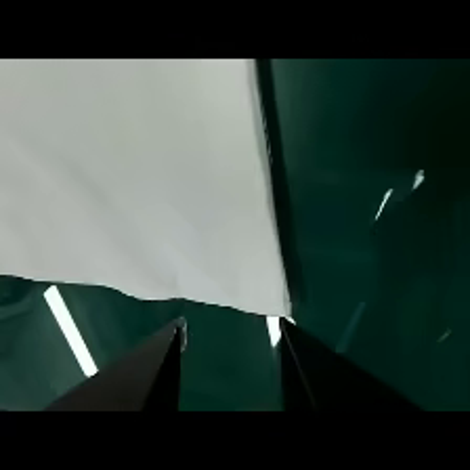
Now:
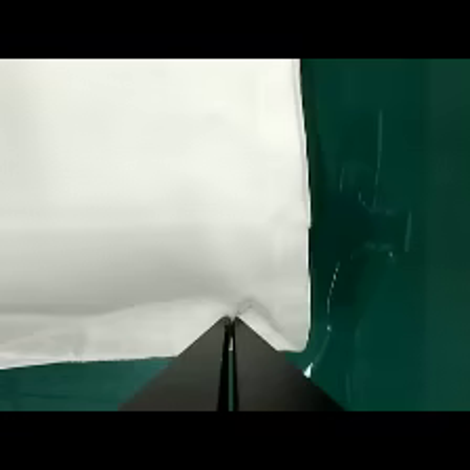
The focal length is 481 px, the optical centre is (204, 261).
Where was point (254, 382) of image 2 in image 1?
on the gripper
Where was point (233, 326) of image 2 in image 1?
on the gripper
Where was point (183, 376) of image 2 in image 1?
on the gripper
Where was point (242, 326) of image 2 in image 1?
on the gripper
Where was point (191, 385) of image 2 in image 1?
on the gripper
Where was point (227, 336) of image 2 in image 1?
on the gripper
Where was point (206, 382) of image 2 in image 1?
on the gripper
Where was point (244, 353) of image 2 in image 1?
on the gripper
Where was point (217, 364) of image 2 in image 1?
on the gripper
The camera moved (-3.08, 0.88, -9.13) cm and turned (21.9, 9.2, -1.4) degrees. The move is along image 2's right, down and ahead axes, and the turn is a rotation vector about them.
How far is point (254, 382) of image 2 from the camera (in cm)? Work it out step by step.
In image 1: it moves with the camera, so can't triangulate
Depth by eye ≈ 11.7 cm
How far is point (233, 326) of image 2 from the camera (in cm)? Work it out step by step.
In image 1: it moves with the camera, so can't triangulate
Depth by eye ≈ 15.8 cm
